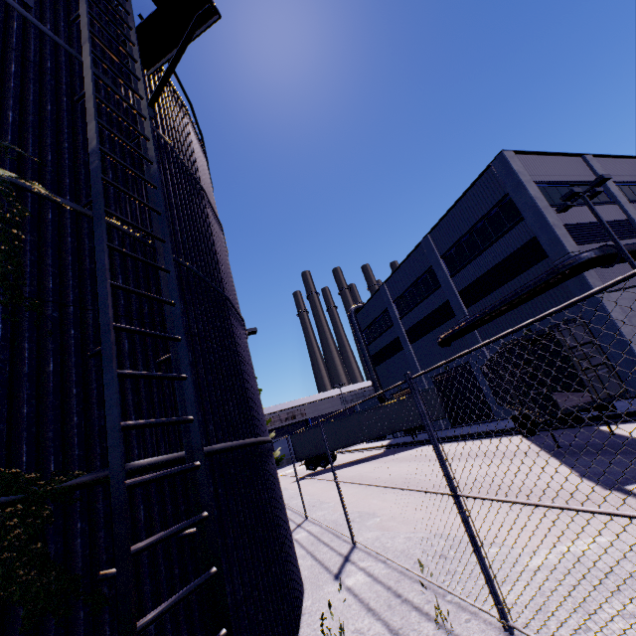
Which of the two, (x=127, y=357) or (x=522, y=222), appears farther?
(x=522, y=222)

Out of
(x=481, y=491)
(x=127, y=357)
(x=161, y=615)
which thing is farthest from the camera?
(x=481, y=491)

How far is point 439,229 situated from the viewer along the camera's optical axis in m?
25.2

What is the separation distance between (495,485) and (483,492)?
0.57 metres

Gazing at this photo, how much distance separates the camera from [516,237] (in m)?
19.6

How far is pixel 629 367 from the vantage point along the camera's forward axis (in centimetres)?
1527

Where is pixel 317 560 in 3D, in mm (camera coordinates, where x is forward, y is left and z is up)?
(7676, 12, -5865)

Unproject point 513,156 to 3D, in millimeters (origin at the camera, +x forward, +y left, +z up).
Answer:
(19438, -11936, 9871)

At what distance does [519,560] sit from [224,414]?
5234mm

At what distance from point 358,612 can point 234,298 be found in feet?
21.6

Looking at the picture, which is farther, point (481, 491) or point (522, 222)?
point (522, 222)

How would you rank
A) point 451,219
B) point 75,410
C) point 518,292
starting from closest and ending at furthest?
point 75,410 < point 518,292 < point 451,219

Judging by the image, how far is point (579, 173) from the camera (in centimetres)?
2139

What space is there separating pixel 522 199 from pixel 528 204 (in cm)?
50

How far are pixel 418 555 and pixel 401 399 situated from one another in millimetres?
20392

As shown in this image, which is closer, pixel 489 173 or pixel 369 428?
pixel 489 173

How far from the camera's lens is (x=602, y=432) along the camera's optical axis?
11.4 m

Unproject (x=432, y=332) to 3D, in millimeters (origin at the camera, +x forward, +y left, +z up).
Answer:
(27828, -10044, -1261)

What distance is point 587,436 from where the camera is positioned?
37.8 ft

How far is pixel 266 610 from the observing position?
14.1 feet

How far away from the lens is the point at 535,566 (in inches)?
188

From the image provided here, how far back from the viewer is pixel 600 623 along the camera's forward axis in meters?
3.45

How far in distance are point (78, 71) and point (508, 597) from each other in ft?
32.4
